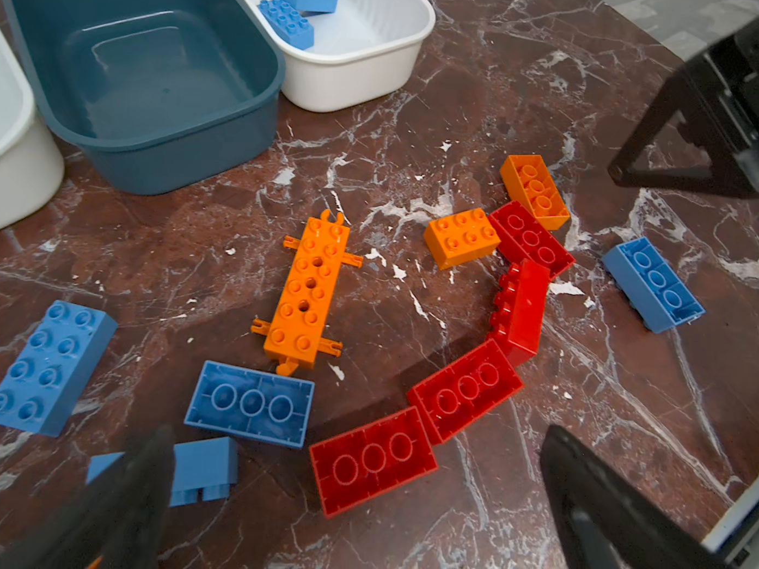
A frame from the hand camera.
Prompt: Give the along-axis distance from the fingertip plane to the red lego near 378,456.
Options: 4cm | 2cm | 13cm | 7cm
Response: 7cm

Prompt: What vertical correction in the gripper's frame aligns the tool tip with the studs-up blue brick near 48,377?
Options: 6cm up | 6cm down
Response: 6cm down

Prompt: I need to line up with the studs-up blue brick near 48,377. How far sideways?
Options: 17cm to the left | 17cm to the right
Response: 17cm to the left

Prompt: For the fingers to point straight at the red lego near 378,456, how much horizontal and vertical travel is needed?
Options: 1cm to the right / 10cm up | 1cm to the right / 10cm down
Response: 1cm to the right / 10cm down

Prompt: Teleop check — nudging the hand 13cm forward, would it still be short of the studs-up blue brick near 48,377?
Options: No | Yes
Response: No

